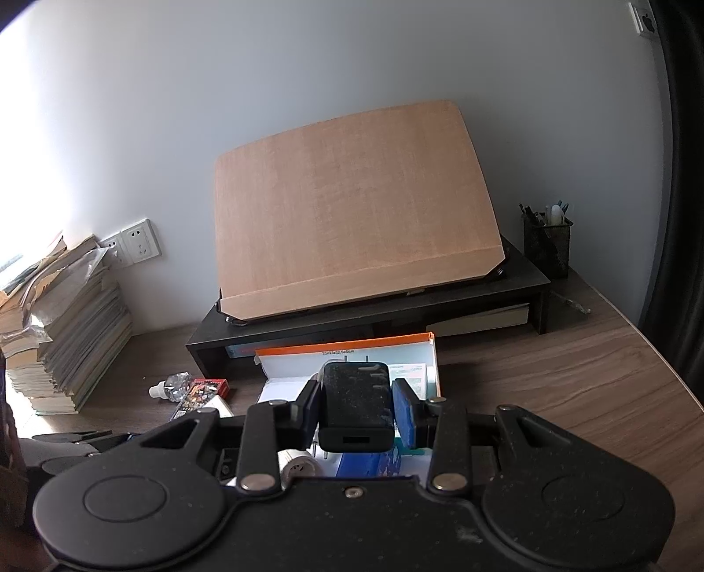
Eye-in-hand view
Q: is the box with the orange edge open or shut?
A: it's open, with its lid raised at the back.
Q: distance from camera to the pen holder at 548,242? Use cm. Write numbers in words.
A: Forty-six centimetres.
Q: If I'm looking through this camera, how far away is the surface at 150,394? Use cm. Write numbers in words.
A: Forty-six centimetres.
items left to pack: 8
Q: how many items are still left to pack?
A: 8 items
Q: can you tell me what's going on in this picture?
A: a black gripper is holding a small black block with prongs above an open box on a wooden desk, with a tilted wooden board, a stack of papers and a pen cup around it.
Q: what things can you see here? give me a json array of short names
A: ["wooden board", "black desk riser", "stack of books and papers", "mesh cup with pens", "wall sockets", "open box with an orange edge", "black adapter", "small clear bottle", "wooden desk", "black gripper"]
